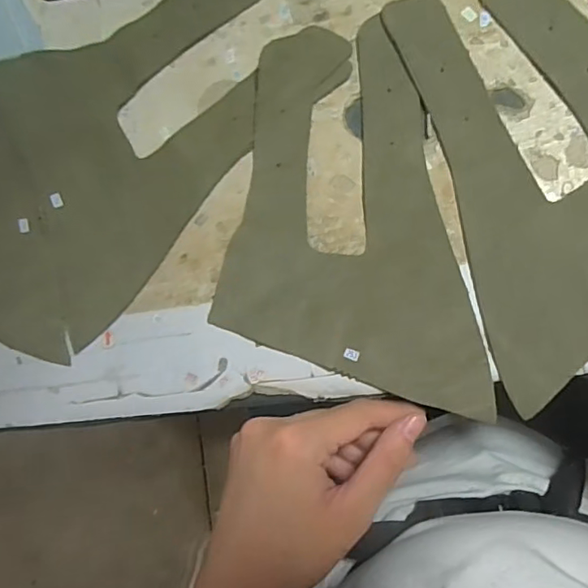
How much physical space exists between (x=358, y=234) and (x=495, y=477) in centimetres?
17.7

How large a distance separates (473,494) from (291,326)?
15.6 cm

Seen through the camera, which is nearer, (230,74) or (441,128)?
(441,128)

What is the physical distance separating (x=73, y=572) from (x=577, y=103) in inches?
57.89

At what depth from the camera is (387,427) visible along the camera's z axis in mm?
259

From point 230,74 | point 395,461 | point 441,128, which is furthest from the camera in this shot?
point 230,74

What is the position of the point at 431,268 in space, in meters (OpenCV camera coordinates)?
(0.072, -0.012, 0.277)

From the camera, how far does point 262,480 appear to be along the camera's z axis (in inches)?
9.31

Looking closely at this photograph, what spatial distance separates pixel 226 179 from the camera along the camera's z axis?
307 mm

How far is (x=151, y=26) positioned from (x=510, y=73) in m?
0.194

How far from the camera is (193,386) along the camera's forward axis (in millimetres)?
307

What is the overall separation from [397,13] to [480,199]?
0.337ft

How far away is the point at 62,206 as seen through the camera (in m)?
0.331

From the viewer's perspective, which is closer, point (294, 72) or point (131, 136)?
point (294, 72)

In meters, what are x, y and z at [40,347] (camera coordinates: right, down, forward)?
(-0.145, 0.032, 0.336)

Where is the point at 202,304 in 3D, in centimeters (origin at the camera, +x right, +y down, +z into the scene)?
(-4.8, 0.7, 31.0)

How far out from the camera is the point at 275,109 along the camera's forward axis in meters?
0.296

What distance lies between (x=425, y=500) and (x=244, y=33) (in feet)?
0.957

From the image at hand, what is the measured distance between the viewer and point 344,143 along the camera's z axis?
11.56 inches

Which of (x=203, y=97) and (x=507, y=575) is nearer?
(x=507, y=575)

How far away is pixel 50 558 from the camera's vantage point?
1.344m

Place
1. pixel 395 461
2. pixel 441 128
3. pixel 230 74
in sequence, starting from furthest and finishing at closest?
pixel 230 74, pixel 441 128, pixel 395 461

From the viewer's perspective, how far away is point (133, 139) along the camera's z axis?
0.323m
